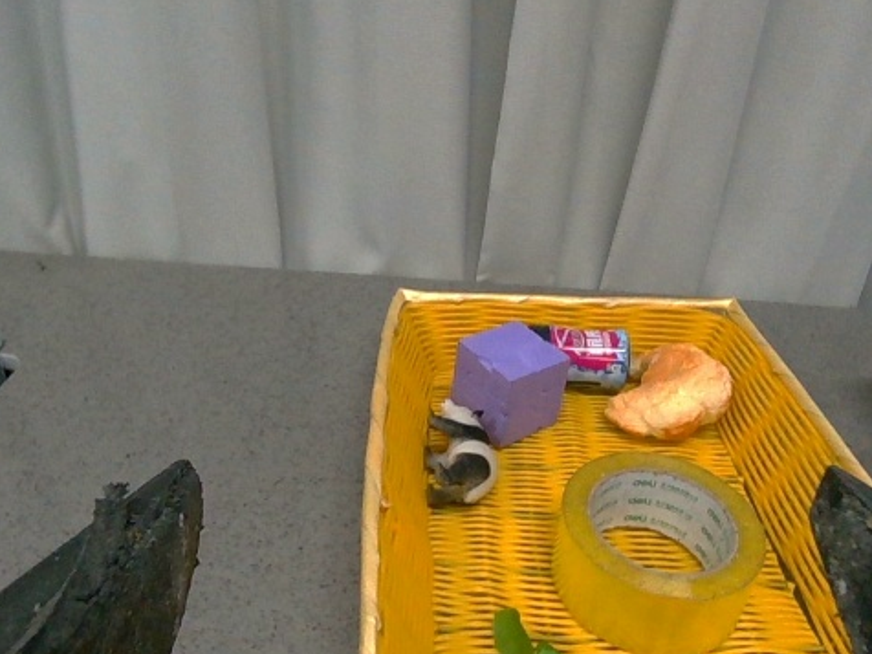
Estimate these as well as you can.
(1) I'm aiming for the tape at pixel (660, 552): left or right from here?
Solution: right
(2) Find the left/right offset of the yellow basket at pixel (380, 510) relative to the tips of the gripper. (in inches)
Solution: About 1.5 in left.
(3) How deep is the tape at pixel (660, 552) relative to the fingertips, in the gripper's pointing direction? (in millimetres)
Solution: Something like 256 mm.
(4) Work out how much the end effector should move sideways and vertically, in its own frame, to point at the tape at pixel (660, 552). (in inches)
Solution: It's 5.2 in right and 10.6 in down in the gripper's frame.
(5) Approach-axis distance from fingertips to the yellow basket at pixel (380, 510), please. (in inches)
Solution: 8.5 in.
